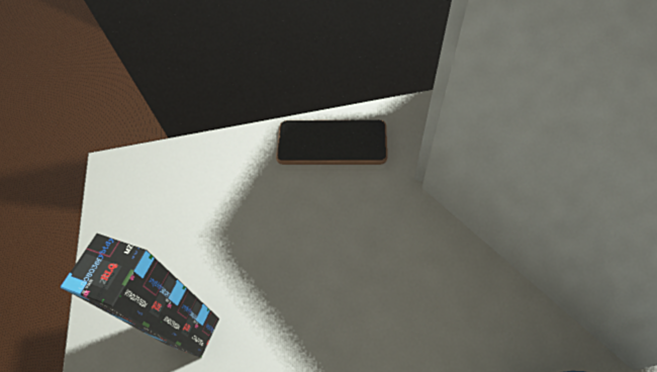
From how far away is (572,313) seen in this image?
43.6cm

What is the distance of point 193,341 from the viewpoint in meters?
0.412

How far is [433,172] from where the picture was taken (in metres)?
0.485

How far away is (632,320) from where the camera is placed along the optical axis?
0.372 metres

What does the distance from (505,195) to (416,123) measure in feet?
0.659

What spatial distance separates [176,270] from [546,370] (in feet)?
1.294

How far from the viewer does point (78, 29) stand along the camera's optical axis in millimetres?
1908

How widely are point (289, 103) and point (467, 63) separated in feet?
2.188

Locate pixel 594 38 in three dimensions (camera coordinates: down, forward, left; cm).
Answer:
(-8.6, 25.0, -15.5)

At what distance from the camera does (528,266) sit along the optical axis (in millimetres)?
448

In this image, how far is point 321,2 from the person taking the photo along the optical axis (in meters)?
0.770

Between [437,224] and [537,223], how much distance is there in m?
0.125

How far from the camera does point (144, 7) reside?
2.347 feet

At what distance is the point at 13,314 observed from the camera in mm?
1271

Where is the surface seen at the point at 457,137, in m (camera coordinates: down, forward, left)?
(-0.046, 0.411, -0.122)

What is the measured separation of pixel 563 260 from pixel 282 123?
0.364m

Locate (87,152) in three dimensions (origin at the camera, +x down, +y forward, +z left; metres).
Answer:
(-0.122, 1.559, 0.856)
